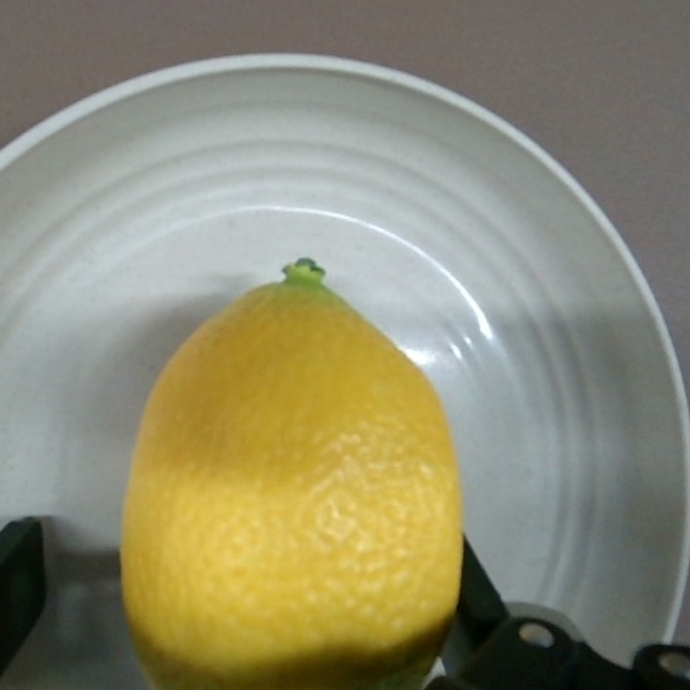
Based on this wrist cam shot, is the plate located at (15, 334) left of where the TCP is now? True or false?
True
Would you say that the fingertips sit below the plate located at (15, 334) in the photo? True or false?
True
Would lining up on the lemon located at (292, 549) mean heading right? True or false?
True
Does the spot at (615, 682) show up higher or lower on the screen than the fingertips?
Lower
